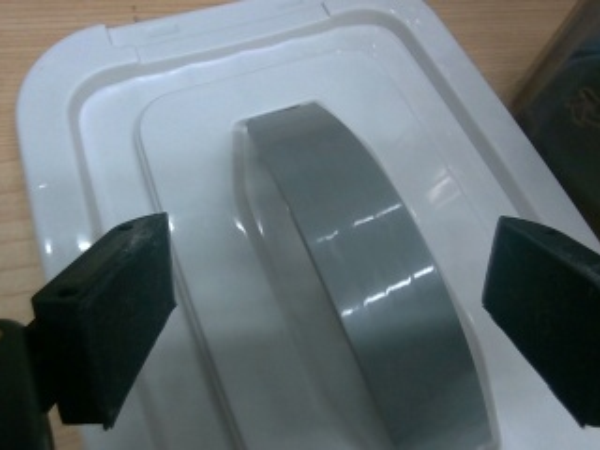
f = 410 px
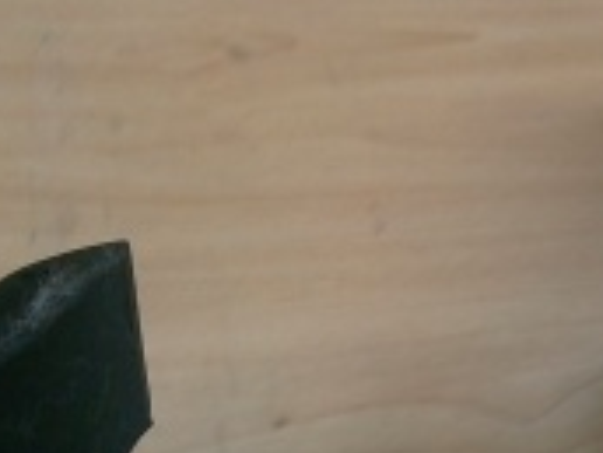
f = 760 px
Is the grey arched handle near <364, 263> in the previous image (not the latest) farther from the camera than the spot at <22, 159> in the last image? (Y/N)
N.
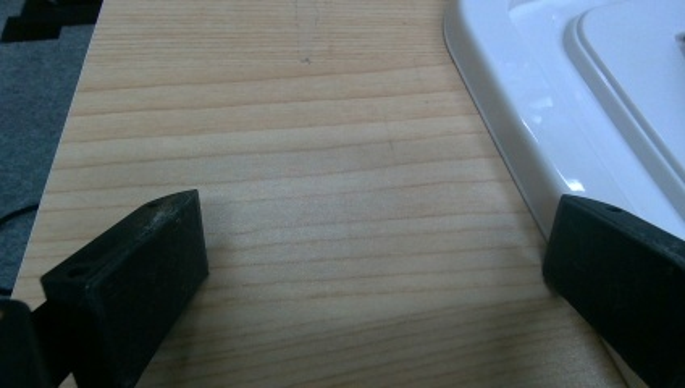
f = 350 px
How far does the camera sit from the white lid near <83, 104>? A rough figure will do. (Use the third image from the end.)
Approx. 15 cm.
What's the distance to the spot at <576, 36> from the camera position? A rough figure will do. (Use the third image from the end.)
Approx. 15 cm.
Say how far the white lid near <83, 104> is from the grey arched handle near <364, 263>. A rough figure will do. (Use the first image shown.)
Approx. 12 cm.
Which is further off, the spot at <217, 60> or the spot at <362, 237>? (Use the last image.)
The spot at <217, 60>.
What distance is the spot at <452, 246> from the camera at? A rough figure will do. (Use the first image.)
Approx. 15 cm.
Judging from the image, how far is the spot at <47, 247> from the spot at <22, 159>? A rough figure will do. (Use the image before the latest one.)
Approx. 3 cm.
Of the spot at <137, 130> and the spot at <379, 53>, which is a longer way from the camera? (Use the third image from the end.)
The spot at <379, 53>.
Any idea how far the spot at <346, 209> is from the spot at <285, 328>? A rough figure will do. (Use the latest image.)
Approx. 4 cm.
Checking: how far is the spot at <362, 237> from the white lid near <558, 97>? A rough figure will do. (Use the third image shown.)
Approx. 8 cm.
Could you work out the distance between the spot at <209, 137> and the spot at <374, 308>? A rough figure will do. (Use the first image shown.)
Approx. 9 cm.
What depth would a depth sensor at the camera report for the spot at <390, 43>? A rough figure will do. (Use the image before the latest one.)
Approx. 29 cm.
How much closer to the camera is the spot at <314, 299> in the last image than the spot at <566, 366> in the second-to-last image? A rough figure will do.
12 cm.
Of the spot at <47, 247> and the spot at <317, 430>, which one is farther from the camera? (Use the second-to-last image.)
The spot at <47, 247>.
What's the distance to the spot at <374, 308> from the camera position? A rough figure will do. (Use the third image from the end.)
Approx. 9 cm.
